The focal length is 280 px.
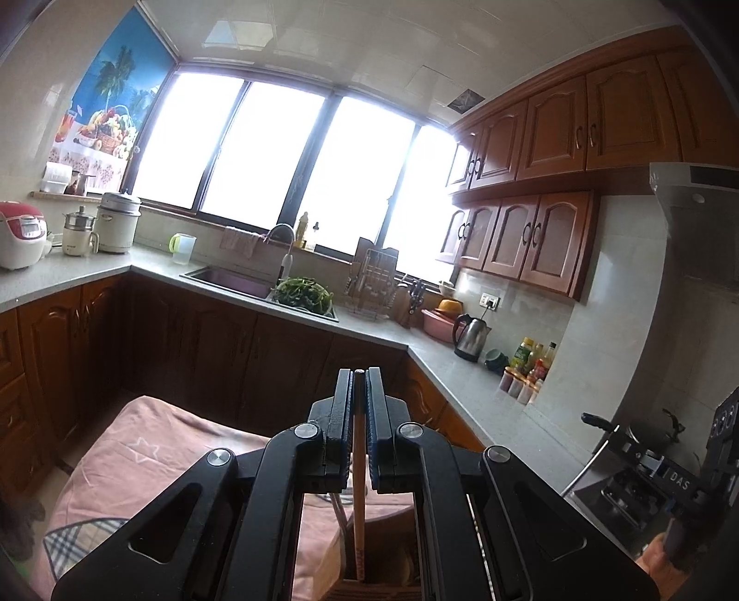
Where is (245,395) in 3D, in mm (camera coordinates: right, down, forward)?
(-539, 452, 1280)

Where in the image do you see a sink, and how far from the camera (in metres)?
(231, 278), 1.481 metres

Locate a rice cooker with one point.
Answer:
(21,234)

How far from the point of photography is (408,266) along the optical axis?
80.35 inches

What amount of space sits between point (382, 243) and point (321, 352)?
3.287 feet

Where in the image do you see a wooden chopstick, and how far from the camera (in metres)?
[359,518], 0.122 metres

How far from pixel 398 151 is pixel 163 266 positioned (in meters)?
1.73

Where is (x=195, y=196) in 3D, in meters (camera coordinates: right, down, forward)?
(-1.120, -0.749, 1.671)

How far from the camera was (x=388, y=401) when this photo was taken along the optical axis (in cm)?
9.5

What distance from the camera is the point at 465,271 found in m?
2.02

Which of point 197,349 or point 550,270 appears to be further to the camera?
point 197,349

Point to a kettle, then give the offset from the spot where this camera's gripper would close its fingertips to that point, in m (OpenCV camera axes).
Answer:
[471,338], offset (0.614, 0.149, 1.287)

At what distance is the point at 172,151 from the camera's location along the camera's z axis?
1.56m

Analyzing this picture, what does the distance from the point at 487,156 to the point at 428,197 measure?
710 mm

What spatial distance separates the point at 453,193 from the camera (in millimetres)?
1612

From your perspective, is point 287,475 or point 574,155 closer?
point 287,475

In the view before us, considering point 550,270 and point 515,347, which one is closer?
point 550,270

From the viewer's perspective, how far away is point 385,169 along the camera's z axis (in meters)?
1.89

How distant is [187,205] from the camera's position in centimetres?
168.1

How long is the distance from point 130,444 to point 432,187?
2194mm

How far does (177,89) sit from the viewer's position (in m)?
1.42

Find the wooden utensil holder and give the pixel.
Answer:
(393,573)
